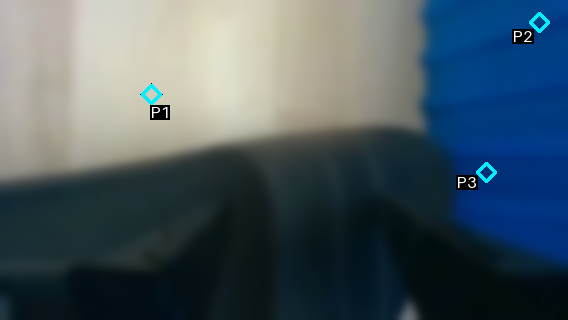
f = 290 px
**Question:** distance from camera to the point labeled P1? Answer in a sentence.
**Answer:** The z-distance from the camera to the point labeled P1 is 0.139 meters.

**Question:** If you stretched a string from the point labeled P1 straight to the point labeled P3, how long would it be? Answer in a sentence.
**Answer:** Going straight from the point labeled P1 to the point labeled P3 covers 0.191 meters.

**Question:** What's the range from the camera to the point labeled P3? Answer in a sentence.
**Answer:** In this image, the depth of the point labeled P3 is roughly 0.168 meters.

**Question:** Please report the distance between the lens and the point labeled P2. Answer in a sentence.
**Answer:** The image puts the point labeled P2 at a depth of 0.144 meters.

